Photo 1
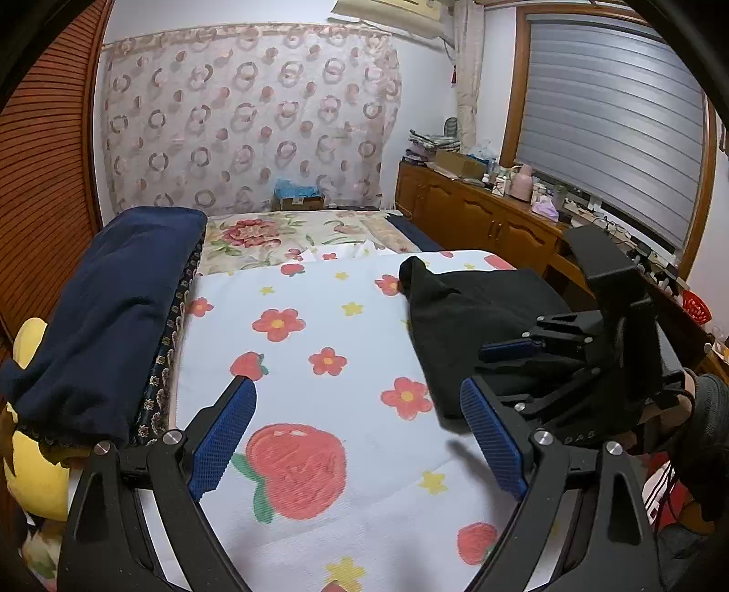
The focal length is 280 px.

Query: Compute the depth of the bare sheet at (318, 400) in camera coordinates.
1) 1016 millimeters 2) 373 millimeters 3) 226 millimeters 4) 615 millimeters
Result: 3
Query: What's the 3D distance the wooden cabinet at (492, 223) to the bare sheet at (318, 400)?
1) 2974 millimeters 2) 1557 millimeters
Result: 2
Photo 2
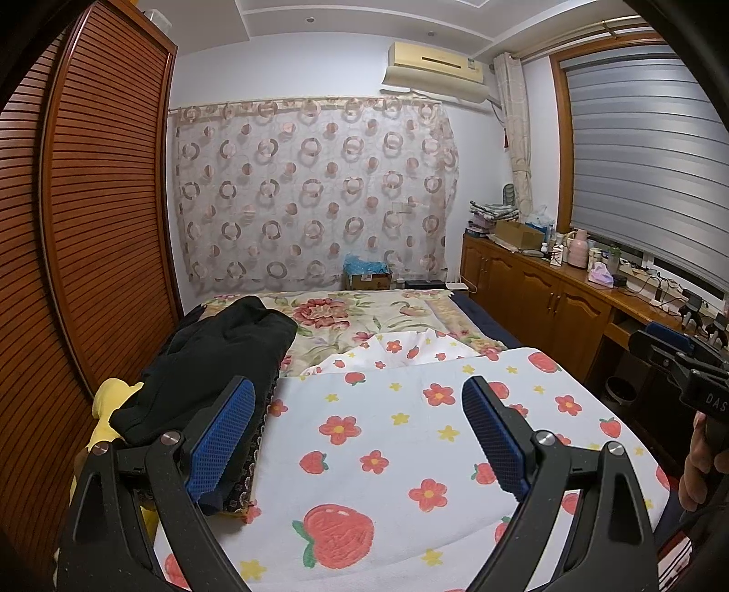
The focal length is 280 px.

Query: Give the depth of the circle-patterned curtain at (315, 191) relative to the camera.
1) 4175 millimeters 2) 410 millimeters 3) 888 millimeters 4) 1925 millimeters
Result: 4
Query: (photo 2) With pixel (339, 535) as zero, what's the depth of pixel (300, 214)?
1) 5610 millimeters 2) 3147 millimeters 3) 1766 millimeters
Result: 3
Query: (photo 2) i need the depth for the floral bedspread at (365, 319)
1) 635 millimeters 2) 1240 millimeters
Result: 2
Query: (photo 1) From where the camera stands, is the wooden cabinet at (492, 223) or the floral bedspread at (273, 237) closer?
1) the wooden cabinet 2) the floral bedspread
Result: 2
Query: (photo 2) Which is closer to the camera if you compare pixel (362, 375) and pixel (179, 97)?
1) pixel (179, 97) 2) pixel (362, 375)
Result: 2
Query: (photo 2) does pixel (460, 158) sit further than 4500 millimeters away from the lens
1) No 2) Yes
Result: 1
